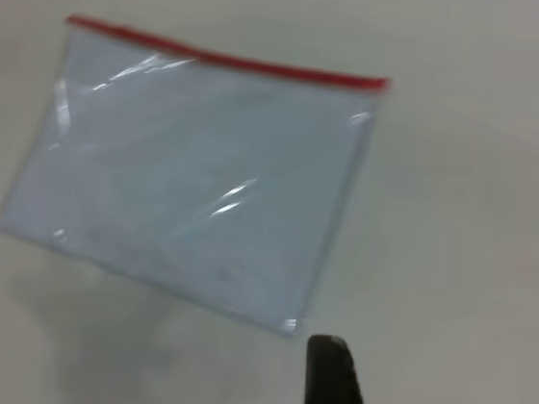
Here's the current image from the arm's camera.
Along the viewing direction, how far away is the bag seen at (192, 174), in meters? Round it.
0.52 m

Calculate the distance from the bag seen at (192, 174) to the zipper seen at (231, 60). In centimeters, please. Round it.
12 cm

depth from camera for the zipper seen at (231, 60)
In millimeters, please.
551 mm

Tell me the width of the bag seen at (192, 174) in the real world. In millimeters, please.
227 mm

